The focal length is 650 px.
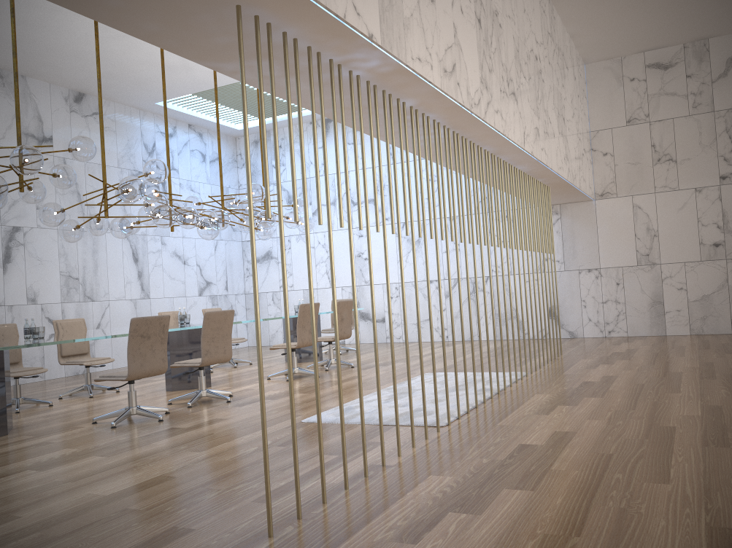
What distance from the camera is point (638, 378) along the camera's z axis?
22.2ft

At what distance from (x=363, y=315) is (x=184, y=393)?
6.45 metres

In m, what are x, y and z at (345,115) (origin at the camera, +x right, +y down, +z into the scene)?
(-0.16, -1.26, 5.15)

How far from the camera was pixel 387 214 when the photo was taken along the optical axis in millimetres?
13654

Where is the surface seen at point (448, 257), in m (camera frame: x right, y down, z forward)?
(0.68, -0.14, 5.32)

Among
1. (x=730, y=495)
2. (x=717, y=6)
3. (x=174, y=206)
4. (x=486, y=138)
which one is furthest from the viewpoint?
(x=717, y=6)

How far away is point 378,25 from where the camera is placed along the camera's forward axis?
3.73m

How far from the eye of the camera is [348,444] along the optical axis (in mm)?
4636

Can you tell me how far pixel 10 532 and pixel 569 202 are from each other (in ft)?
34.6

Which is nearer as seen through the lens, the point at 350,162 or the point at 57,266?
the point at 57,266

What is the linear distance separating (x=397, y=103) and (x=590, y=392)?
11.1 ft

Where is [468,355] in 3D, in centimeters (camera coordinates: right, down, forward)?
(161, 128, 1018)

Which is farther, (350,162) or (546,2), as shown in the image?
(350,162)

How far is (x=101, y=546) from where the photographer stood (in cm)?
296

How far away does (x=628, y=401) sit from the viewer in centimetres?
555

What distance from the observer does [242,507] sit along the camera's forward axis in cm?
338

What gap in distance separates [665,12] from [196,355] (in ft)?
27.7

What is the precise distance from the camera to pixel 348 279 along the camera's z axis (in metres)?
14.1

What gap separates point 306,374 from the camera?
870 centimetres

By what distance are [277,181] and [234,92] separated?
32.7 feet

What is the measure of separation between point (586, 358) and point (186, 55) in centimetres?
685

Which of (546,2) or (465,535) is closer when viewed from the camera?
(465,535)

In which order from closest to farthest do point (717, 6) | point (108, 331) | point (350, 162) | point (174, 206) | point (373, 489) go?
point (373, 489) < point (108, 331) < point (174, 206) < point (717, 6) < point (350, 162)
